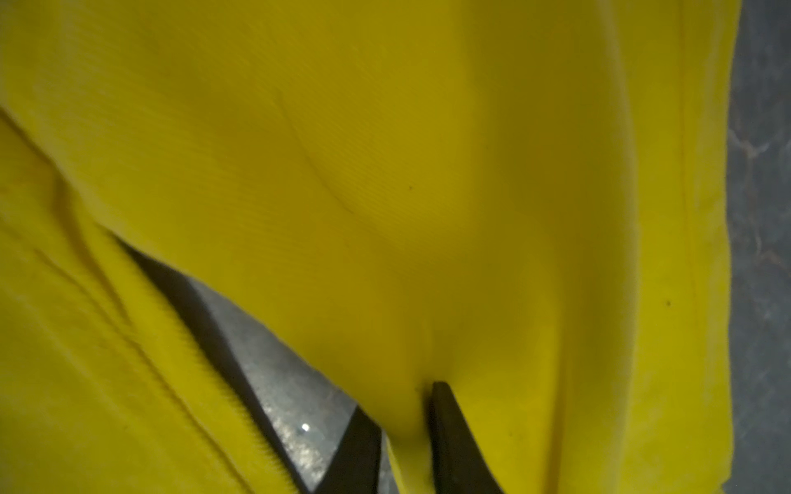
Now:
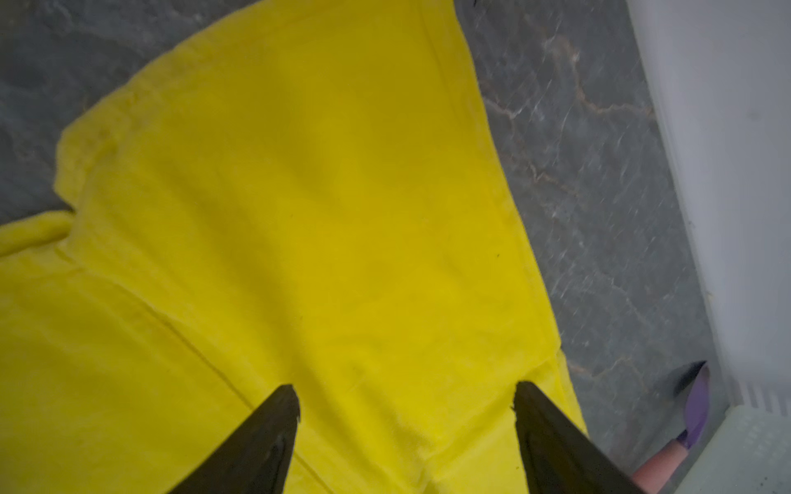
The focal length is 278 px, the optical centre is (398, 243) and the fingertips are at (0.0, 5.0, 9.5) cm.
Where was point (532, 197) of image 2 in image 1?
[745, 286]
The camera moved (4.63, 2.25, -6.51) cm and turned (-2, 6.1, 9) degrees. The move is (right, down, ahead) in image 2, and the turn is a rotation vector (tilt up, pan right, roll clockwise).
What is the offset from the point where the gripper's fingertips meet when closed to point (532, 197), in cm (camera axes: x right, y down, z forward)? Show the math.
Same point in image 1: (745, 286)
Lens distortion: small
With the camera's turn undone = (745, 286) rotated by (2, -6.1, -9) degrees = (679, 226)
Parallax in x = 679 - 532 = 147 px
Pixels from centre = 679 - 398 = 281 px
Depth = (focal length × move right - pixels from centre × move ahead) / parallax = (278 × 4.63 - 281 × (-6.51)) / 147 = (1287.14 - (-1829.31)) / 147 = 3116.45 / 147 = 21.2 cm
Right of the camera ≈ 10.2 cm
Down from the camera ≈ -3.3 cm
Offset = (right, down, depth) - fingertips = (10.2, -3.3, 21.2) - (0.0, 5.0, 9.5) = (10.2, -8.3, 11.7) cm
Between the fingers? no
